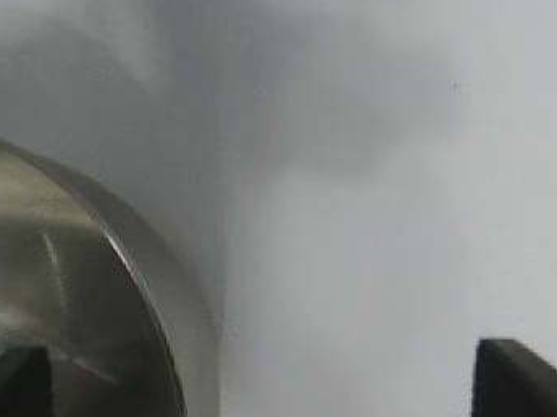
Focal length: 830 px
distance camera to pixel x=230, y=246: 30.4 centimetres.
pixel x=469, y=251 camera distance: 28.1 centimetres.
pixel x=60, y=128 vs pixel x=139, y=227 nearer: Pixel x=139, y=227.
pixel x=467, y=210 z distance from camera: 28.1 centimetres.
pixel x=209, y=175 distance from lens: 30.6 centimetres.
